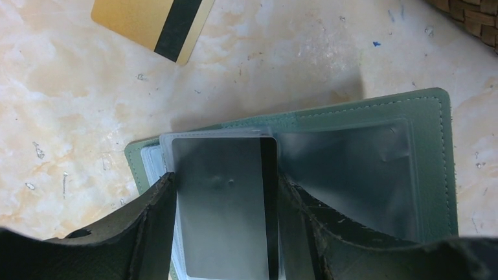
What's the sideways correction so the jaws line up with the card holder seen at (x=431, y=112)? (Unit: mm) My estimate is 85 mm to the right.
